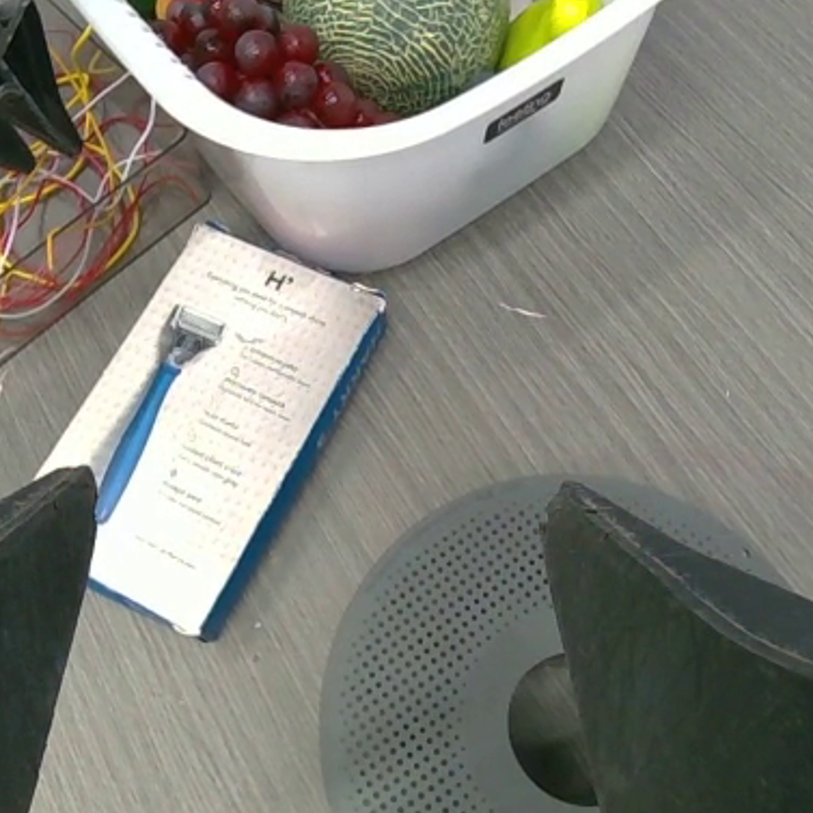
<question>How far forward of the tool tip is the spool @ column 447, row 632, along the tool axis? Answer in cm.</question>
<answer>6.0 centimetres</answer>
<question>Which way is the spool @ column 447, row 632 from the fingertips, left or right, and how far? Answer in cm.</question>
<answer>Right by 4.9 centimetres</answer>
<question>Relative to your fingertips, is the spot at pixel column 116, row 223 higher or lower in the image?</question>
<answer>Higher</answer>
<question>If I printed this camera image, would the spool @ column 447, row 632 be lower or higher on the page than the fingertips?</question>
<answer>Lower</answer>
